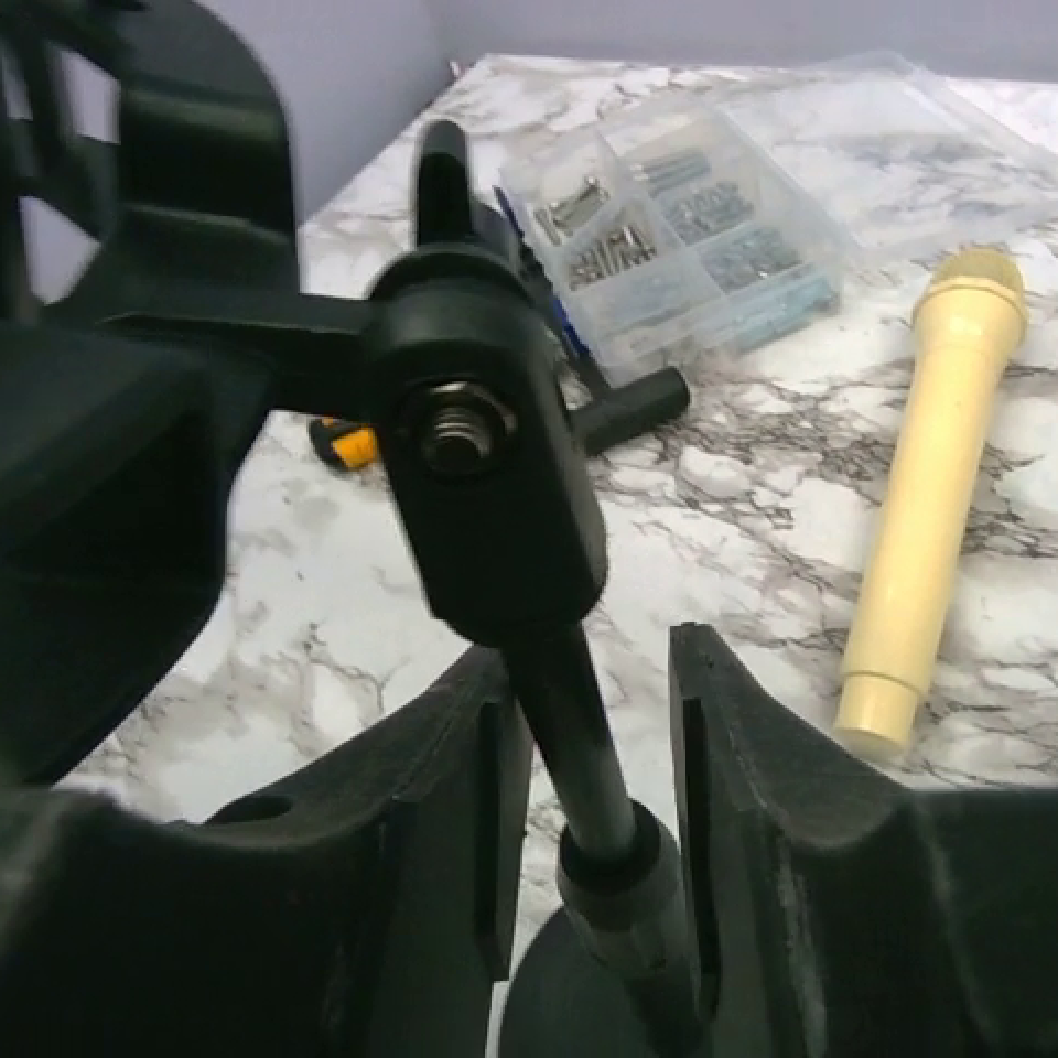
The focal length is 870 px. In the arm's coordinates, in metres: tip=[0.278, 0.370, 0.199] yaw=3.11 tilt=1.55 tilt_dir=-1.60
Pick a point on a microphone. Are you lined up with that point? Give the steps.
Microphone: pixel (924, 497)
Where the gripper would land if lowered vertically: (745, 925)
Offset right in the picture ~ 0.086 m
Offset up in the picture ~ 0.139 m
Picture right, in the arm's axes = (cos(yaw), sin(yaw)) = (cos(3.11), sin(3.11)) = (-1.000, 0.032)
Picture up, in the arm's axes = (-sin(yaw), cos(yaw)) = (-0.032, -1.000)
Move = offset right * picture right + offset up * picture up = 0.086 * (-1.000, 0.032) + 0.139 * (-0.032, -1.000) = (-0.090, -0.136) m
New position = tip + move = (0.278, 0.370) + (-0.090, -0.136) = (0.188, 0.234) m
Length of the move = sqrt((-0.090)**2 + (-0.136)**2) = 0.163 m
Lined up (within 0.02 m)? 0.163 >= 0.02, so no
